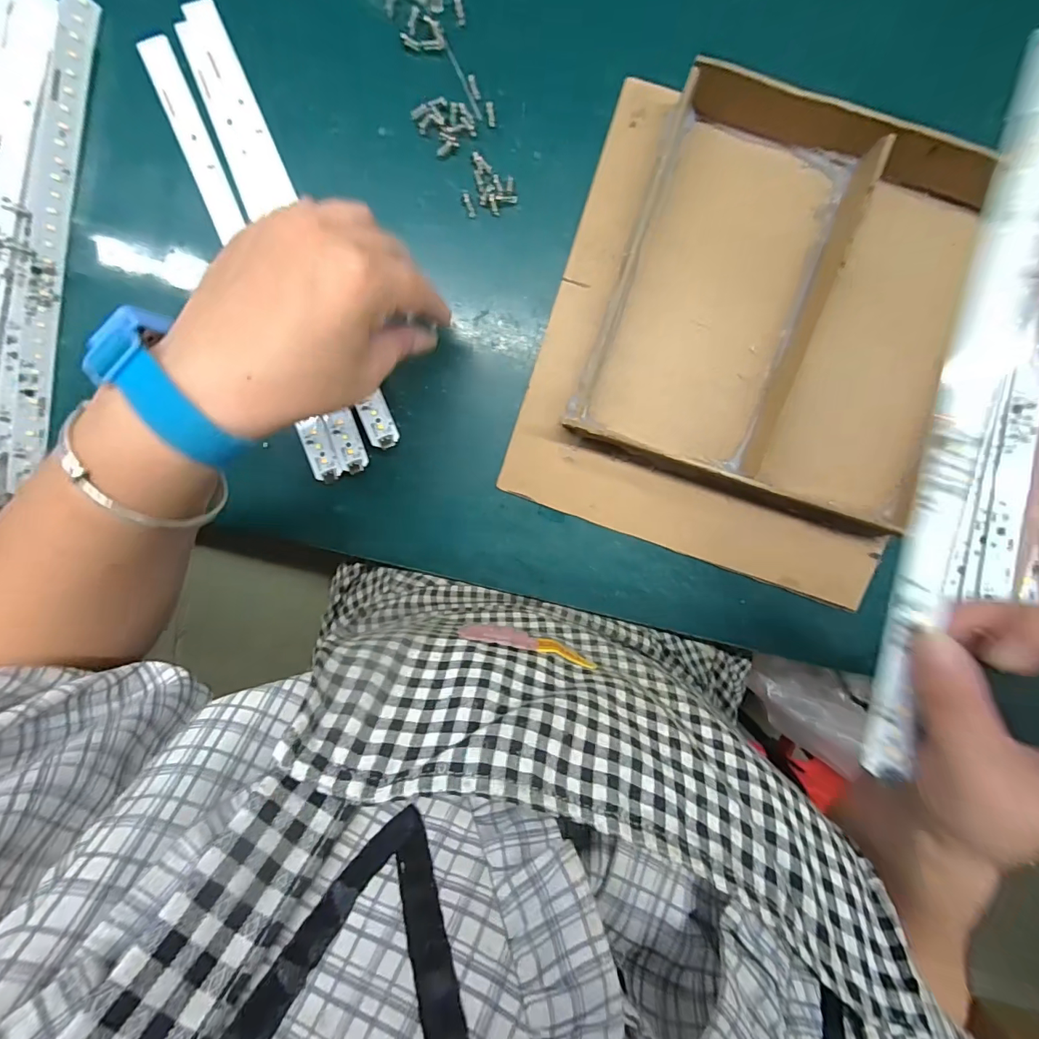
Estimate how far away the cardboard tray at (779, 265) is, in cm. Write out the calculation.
Endpoints: (857, 105), (731, 481)
True size ≈ 23.5 cm
Apparent size = √((857 - 731)² + (481 - 105)²) = 397 px
Focal length ≈ 460 px
Distance = focal length · true size / apparent size = 460 · 23.5 / 397 = 27.2 cm
